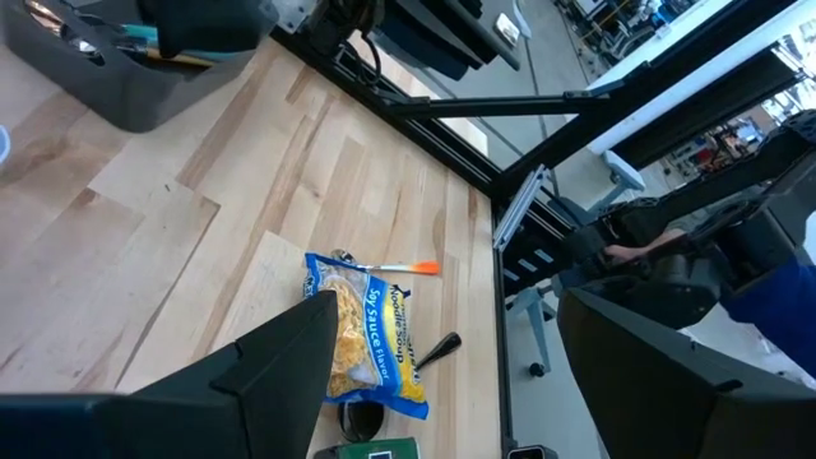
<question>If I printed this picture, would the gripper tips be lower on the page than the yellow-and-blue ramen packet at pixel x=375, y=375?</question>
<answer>no</answer>
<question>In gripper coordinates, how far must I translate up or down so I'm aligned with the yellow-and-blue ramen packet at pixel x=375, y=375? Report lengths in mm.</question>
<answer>down 165</answer>
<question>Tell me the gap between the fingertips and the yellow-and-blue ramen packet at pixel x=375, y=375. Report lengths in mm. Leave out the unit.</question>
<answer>245</answer>
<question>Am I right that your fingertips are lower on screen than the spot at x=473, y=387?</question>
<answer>no</answer>
